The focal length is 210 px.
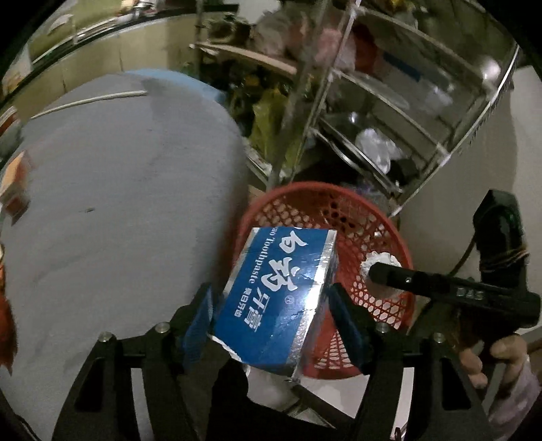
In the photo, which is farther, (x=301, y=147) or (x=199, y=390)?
(x=301, y=147)

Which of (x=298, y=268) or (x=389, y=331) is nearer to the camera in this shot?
(x=389, y=331)

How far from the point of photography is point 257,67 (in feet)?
2.350

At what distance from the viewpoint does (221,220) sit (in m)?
0.166

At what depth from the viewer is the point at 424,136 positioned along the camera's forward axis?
298 mm

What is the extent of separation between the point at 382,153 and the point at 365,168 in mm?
65

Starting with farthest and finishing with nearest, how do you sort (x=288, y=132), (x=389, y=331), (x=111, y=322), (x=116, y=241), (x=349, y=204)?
(x=288, y=132)
(x=349, y=204)
(x=116, y=241)
(x=111, y=322)
(x=389, y=331)

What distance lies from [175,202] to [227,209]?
0.045 meters

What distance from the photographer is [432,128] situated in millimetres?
422

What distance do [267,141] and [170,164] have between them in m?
0.572

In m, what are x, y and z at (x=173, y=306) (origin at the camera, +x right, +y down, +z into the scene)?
(-0.066, 0.050, 0.124)

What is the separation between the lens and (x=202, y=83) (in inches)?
11.27

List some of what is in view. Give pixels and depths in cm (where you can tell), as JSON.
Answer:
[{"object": "metal shelf rack", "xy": [400, 101], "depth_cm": 34.9}, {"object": "round grey table", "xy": [118, 190], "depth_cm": 15.8}, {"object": "blue toothpaste box", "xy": [275, 299], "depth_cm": 11.3}, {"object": "orange box", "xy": [15, 184]}, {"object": "white stick", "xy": [88, 100]}, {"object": "red mesh basket", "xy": [342, 209]}]

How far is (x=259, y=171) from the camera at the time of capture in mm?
752

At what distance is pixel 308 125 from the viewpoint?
50.7 centimetres

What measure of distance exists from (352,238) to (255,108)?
0.510m

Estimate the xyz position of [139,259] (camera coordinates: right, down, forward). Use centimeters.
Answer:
(-9.8, 2.0, 13.3)

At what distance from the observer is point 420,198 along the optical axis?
666 millimetres
